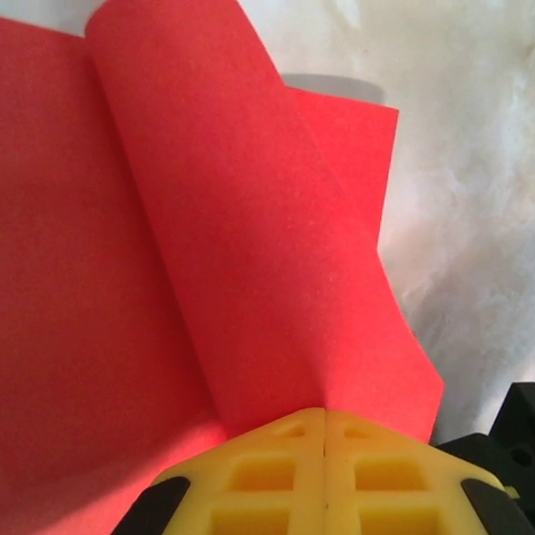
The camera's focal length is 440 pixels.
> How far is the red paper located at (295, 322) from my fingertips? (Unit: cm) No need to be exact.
Distance is 3 cm.
